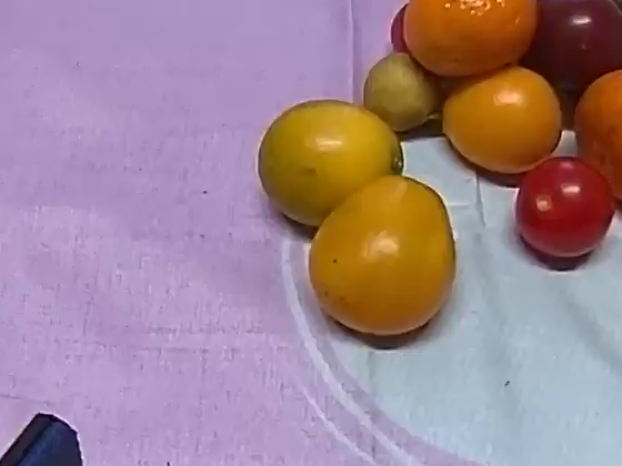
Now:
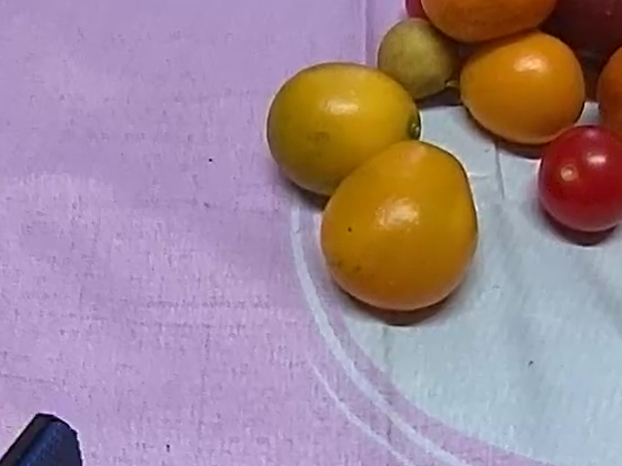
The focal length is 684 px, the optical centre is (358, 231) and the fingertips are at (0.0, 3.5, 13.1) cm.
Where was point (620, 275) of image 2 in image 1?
[594, 299]
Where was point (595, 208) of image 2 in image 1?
[570, 235]
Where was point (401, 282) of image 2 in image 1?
[384, 309]
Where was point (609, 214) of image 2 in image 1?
[583, 241]
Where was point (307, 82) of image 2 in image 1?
[295, 119]
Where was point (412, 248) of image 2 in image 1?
[393, 277]
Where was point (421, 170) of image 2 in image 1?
[402, 204]
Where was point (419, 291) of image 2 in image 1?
[400, 317]
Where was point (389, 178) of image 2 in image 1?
[372, 212]
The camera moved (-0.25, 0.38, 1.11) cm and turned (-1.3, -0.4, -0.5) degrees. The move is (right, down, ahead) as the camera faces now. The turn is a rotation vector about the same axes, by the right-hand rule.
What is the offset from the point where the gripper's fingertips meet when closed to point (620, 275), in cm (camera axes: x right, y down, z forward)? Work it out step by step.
Match in image 1: (594, 299)
Lens distortion: too large to triangulate
Estimated depth ≈ 18.3 cm
Right of the camera ≈ 7.4 cm
Down from the camera ≈ 1.2 cm
Offset = (right, down, depth) − fingertips = (7.4, 1.2, 18.3) − (0.0, 3.5, 13.1) = (7.4, -2.3, 5.2) cm
Would closing now pinch that exact spot? no
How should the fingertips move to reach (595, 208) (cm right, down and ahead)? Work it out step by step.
Match in image 1: (570, 235)
Lens distortion: too large to triangulate
Estimated depth ≈ 17.7 cm
Right of the camera ≈ 6.4 cm
Down from the camera ≈ -0.6 cm
Offset = (right, down, depth) − fingertips = (6.4, -0.6, 17.7) − (0.0, 3.5, 13.1) = (6.4, -4.1, 4.6) cm
Would closing now pinch that exact spot? no
